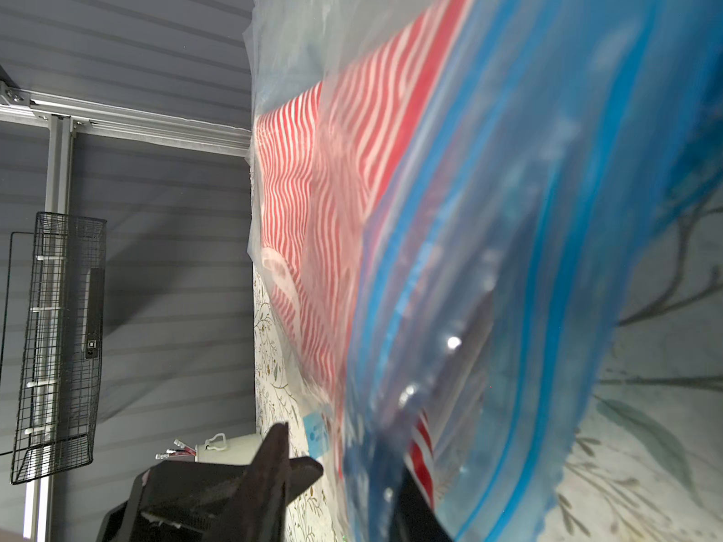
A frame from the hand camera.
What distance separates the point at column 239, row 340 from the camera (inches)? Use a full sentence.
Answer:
Along the camera's viewing axis, the point at column 239, row 340 is 26.8 inches out.
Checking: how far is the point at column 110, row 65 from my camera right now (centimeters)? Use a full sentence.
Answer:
The distance between the lens and the point at column 110, row 65 is 47.6 centimeters.
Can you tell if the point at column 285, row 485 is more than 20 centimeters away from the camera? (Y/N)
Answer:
N
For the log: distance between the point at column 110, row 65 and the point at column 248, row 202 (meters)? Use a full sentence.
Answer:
Measured in 3D, the distance from the point at column 110, row 65 to the point at column 248, row 202 is 0.336 meters.
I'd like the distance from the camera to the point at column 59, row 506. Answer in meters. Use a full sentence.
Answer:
Measured from the camera, the point at column 59, row 506 is 0.503 meters away.
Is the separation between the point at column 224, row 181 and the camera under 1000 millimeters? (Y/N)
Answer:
Y
